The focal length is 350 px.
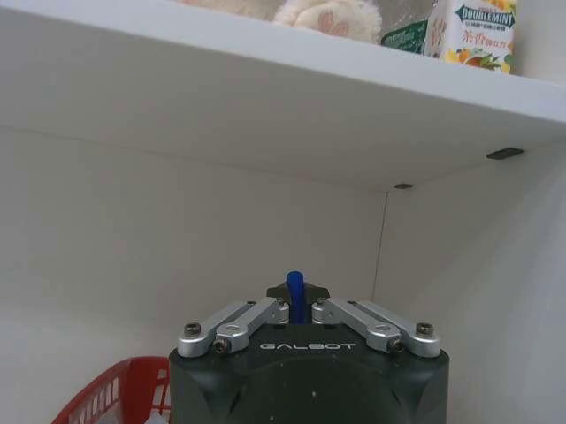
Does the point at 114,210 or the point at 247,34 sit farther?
the point at 114,210

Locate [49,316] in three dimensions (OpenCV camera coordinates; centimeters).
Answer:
(-23.3, 10.4, 34.9)

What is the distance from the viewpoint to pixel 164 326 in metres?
0.361

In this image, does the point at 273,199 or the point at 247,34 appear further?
the point at 273,199

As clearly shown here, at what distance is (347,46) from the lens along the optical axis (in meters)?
0.145

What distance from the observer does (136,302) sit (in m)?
0.358

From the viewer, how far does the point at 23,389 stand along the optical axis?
34.4cm

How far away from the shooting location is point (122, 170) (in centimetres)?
35.8

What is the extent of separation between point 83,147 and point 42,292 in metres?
0.155

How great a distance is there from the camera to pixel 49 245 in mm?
350

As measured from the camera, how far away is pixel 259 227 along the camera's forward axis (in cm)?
37.3

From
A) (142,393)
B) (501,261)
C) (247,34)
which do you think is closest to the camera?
(247,34)

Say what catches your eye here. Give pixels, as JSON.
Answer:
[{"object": "blue pen", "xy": [295, 295]}]

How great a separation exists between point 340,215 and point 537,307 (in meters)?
0.222

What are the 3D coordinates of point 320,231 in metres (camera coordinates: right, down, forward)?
(0.045, 0.019, 0.379)

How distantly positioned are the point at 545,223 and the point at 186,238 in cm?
30.2

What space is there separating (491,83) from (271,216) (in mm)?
253

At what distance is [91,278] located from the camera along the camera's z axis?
1.162 feet
